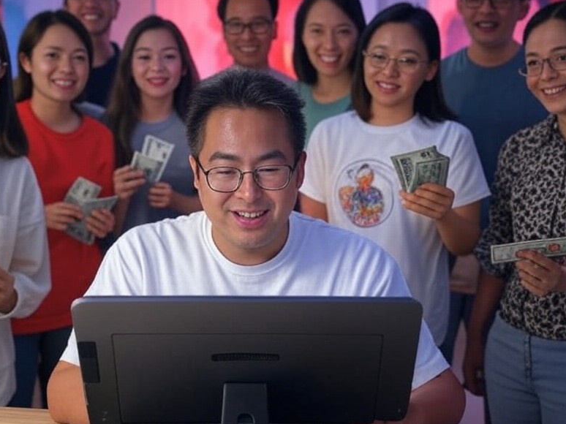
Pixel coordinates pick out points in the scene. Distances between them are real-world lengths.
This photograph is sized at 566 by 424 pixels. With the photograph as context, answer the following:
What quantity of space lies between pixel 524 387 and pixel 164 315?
1448 millimetres

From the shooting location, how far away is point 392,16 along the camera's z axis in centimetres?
262

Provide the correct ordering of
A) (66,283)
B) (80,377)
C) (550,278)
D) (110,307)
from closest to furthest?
1. (110,307)
2. (80,377)
3. (550,278)
4. (66,283)

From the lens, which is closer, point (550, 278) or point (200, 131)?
point (200, 131)

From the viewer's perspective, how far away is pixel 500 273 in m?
2.56

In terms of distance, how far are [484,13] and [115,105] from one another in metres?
1.55

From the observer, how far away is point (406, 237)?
2.58 meters

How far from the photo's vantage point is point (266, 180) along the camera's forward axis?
64.4 inches

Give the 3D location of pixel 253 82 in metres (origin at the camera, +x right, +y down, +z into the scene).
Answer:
(-0.06, -0.28, 1.66)

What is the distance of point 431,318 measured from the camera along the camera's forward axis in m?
2.60

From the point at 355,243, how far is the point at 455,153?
905 mm

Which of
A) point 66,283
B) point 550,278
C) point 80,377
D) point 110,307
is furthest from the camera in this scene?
point 66,283

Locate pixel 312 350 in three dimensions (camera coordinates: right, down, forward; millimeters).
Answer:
(47, 221, 1237)

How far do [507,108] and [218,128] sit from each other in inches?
70.2

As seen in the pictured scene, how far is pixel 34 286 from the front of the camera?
2338mm

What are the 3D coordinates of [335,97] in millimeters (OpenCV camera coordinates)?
(216, -474, 3227)

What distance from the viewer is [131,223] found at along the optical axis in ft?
10.4

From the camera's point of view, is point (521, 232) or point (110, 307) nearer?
point (110, 307)

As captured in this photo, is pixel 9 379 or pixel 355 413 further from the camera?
pixel 9 379

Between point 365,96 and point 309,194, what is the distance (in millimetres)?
397

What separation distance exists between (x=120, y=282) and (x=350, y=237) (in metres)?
0.55

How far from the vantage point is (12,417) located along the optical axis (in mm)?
1735

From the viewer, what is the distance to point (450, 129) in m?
2.64
